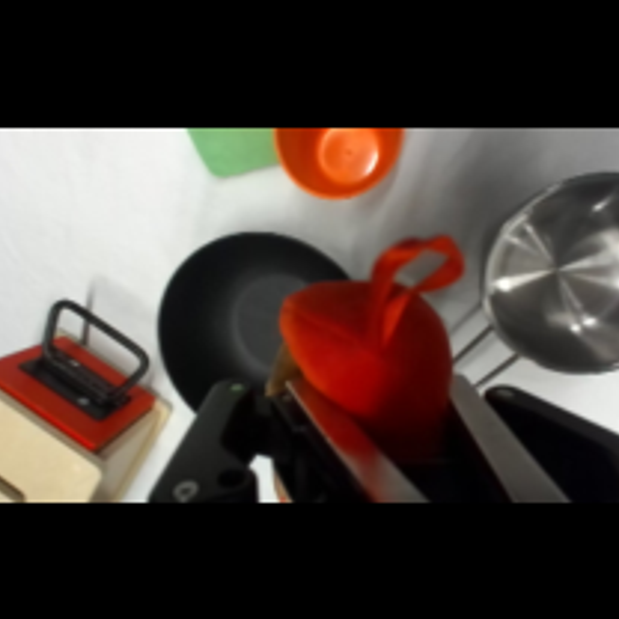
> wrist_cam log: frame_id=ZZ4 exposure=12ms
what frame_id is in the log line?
The frame_id in the log line is ZZ4.
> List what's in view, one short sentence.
There's a red fabric item with a loop held in the gripper, a black bowl or pan, an orange bowl, a shiny metal pan, something flat and green, and a wooden box with a red top and black handle.
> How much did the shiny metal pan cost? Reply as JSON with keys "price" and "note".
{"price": null, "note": "can't tell the price from a photo"}
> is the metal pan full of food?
No, it looks empty.
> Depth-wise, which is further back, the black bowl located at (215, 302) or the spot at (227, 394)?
The black bowl located at (215, 302) is further.
